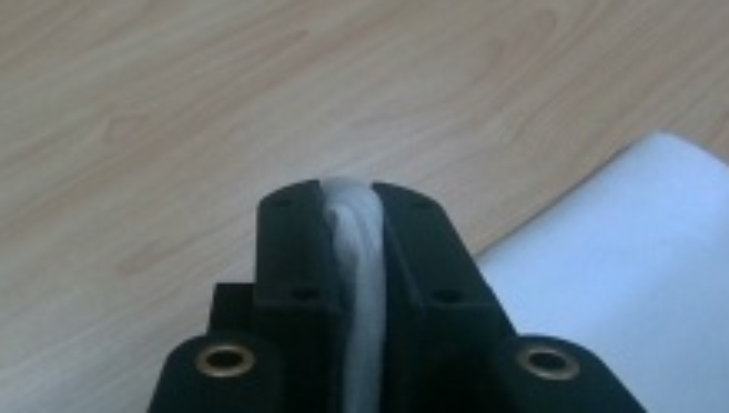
### I'd like the distance from the camera to the surface at column 381, row 388.
1) 8.7 centimetres 2) 2.9 centimetres 3) 6.0 centimetres 4) 4.2 centimetres
1) 8.7 centimetres

### I'd like the distance from the camera to the surface at column 504, row 338.
1) 10.9 centimetres 2) 7.8 centimetres
2) 7.8 centimetres

### I'd like the distance from the camera to the surface at column 697, row 61.
1) 37.8 centimetres 2) 173.5 centimetres 3) 81.0 centimetres
1) 37.8 centimetres

### I'd like the distance from the camera to the surface at column 211, row 191.
1) 27.6 centimetres 2) 132.8 centimetres 3) 78.6 centimetres 4) 46.5 centimetres
1) 27.6 centimetres

### I'd like the distance from the camera to the surface at column 727, row 44.
1) 81.5 centimetres 2) 9.0 centimetres 3) 18.8 centimetres 4) 39.1 centimetres
4) 39.1 centimetres

### I'd like the distance from the camera to the surface at column 327, row 401.
1) 7.8 centimetres 2) 2.2 centimetres 3) 4.2 centimetres 4) 1.2 centimetres
1) 7.8 centimetres

